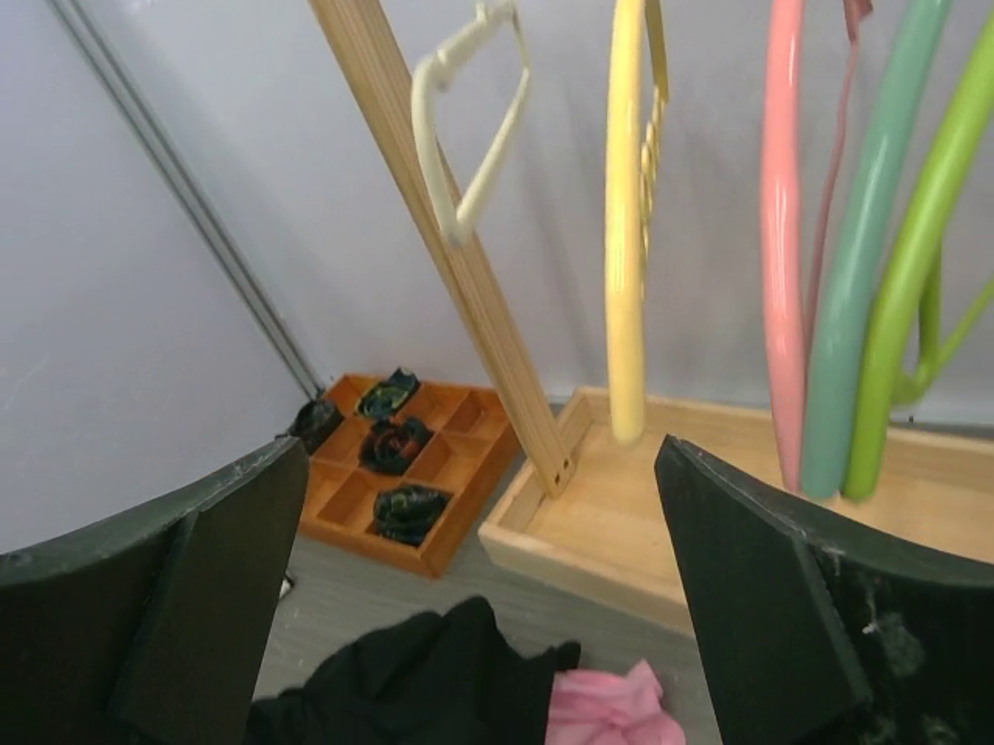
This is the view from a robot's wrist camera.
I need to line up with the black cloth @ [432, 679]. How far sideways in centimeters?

3.6 centimetres left

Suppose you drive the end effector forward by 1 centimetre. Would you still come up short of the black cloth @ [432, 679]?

yes

